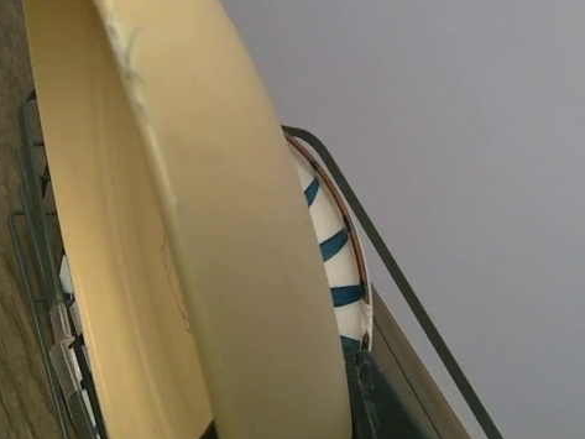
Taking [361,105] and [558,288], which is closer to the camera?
[558,288]

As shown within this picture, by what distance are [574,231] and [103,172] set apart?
15.69 inches

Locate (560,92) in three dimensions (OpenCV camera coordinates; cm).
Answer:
(23.5, -11.2, 41.1)

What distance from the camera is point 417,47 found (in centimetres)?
49.2

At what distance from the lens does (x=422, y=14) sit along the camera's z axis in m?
0.485

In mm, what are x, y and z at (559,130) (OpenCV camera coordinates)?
(236, -79, 415)

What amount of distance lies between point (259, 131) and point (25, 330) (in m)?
0.286

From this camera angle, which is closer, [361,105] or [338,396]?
[338,396]

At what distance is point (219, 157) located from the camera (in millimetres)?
62

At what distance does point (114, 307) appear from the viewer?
184 millimetres

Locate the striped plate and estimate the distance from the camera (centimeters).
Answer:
[339,242], 21.7 centimeters

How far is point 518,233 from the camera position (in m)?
0.447

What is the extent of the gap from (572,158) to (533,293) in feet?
0.422

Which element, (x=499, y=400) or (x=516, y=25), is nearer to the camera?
(x=516, y=25)

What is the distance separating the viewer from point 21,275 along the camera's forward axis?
1.030ft

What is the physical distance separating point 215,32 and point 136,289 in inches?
5.06

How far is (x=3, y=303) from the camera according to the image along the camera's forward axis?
29.7cm

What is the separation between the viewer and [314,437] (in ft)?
0.208
